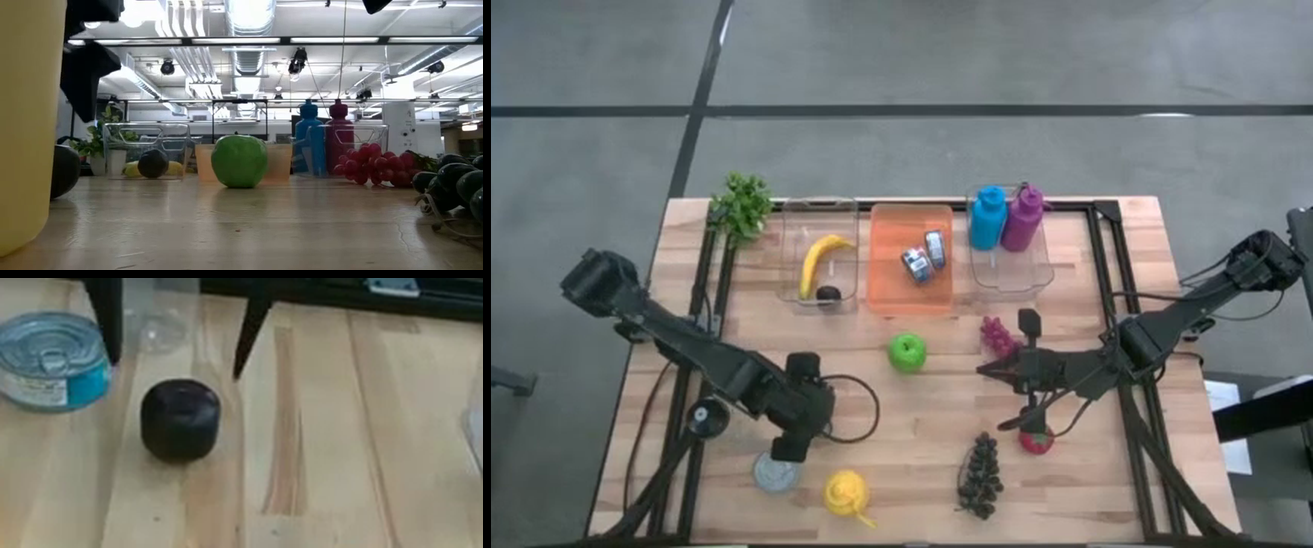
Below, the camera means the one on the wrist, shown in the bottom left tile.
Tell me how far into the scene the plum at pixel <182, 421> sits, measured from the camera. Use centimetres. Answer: I'd say 43.5 cm.
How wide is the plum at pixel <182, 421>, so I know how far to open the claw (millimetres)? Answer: Around 51 mm across.
